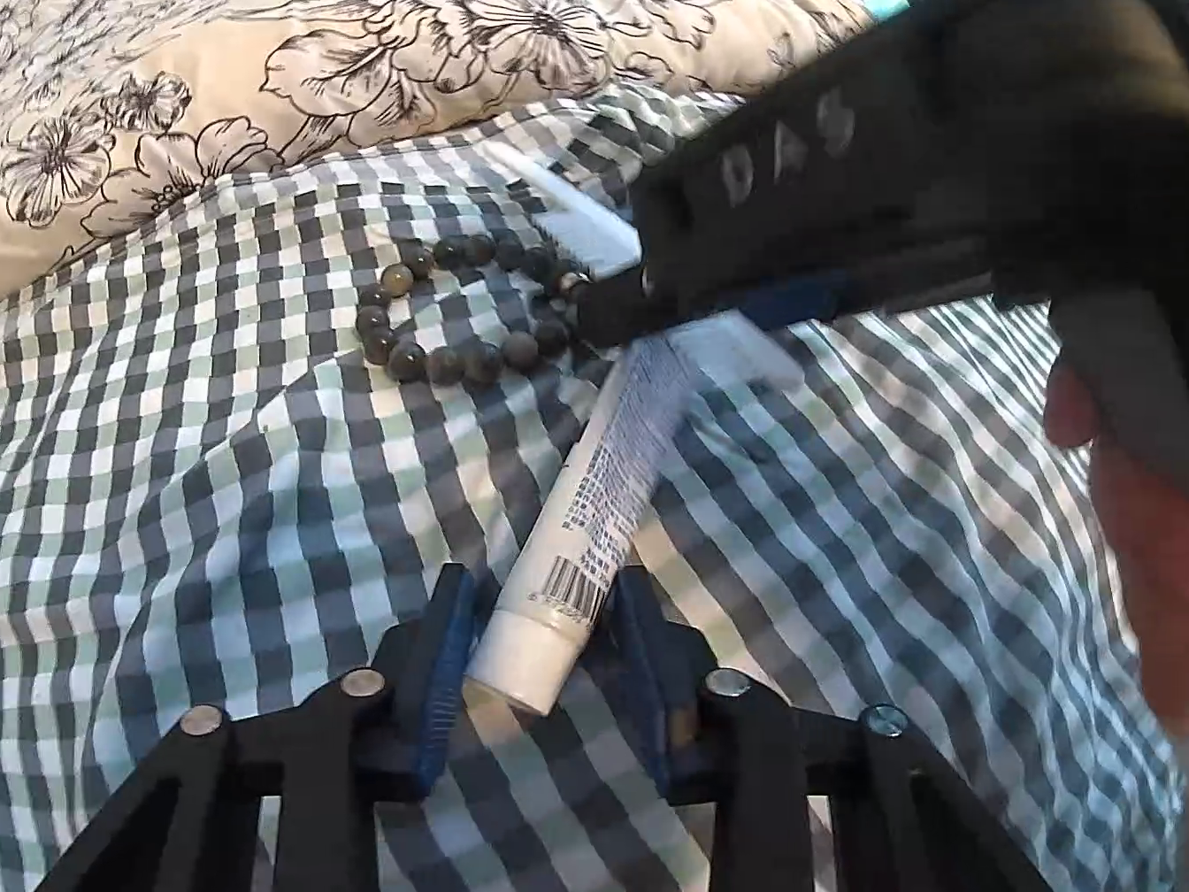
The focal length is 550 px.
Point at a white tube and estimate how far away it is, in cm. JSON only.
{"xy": [573, 554], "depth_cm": 11.3}
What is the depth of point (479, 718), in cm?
10.5
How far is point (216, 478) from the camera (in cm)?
13.0
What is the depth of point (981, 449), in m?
0.15
